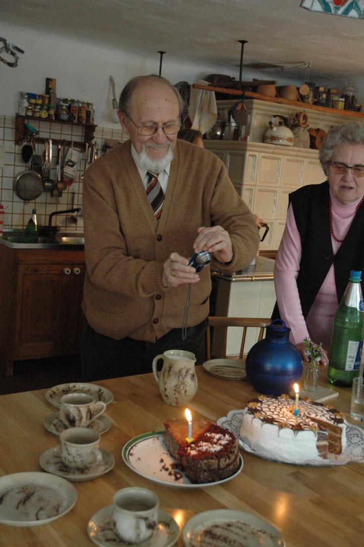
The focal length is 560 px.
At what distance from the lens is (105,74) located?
4.87m

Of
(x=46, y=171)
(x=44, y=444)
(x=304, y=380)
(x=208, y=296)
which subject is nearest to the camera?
(x=44, y=444)

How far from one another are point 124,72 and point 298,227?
138 inches

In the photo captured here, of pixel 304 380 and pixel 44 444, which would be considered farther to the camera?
pixel 304 380

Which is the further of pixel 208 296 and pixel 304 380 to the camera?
pixel 208 296

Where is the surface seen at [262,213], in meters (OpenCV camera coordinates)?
(0.80, -0.60, 5.54)

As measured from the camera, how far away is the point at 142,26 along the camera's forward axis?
406 centimetres

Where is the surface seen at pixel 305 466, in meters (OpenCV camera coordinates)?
(0.25, 0.40, 1.15)

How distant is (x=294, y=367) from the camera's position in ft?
4.84

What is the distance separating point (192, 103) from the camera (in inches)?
192

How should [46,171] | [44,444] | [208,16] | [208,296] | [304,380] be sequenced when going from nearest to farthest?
[44,444] → [304,380] → [208,296] → [208,16] → [46,171]

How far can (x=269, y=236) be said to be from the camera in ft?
18.6

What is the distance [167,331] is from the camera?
1814 mm

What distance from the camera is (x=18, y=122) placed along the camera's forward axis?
14.4 feet

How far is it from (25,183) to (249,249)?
3.11m

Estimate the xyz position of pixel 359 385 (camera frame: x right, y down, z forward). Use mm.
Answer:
(449, 285, 1410)

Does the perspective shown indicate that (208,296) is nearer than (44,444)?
No

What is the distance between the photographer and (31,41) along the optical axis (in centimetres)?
445

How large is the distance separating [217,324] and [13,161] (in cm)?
304

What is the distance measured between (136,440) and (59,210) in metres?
3.80

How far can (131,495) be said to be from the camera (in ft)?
2.84

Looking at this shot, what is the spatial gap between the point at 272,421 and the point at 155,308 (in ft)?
2.25

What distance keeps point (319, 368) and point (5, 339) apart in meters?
2.77
